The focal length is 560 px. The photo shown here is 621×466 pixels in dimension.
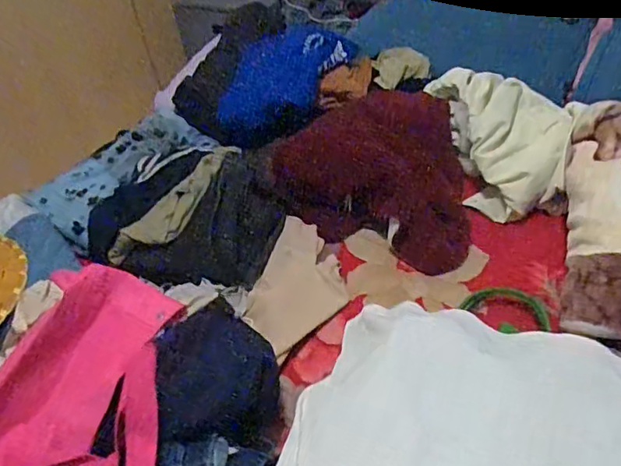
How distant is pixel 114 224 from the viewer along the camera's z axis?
1084 mm

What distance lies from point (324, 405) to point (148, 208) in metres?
0.581

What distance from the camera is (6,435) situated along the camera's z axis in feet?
2.278

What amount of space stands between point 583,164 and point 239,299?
0.657m

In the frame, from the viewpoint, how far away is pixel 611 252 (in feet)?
2.863

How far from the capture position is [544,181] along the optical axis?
109.6 centimetres

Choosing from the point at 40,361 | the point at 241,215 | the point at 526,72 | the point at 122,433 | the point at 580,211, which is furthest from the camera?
the point at 526,72

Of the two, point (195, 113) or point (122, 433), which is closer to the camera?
point (122, 433)

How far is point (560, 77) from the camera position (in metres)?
1.450

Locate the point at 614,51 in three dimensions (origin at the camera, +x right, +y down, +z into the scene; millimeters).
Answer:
(778, -466, 1420)

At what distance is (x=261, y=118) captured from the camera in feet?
4.069

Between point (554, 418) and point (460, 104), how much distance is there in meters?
0.765

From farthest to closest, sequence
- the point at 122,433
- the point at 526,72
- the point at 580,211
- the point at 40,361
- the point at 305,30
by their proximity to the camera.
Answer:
the point at 526,72 > the point at 305,30 > the point at 580,211 > the point at 40,361 > the point at 122,433

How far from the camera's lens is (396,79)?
1.404m

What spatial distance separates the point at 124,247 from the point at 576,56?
4.071 feet

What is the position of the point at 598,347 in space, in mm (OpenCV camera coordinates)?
(384, 152, 740)

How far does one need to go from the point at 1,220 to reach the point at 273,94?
2.023 feet

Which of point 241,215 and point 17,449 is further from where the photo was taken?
point 241,215

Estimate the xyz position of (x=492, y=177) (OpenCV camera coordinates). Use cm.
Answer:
(37.4, -11.4, 113.8)

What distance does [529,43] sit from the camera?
4.961 ft

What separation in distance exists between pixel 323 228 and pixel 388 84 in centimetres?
48.9

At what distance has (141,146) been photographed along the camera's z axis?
1287 millimetres
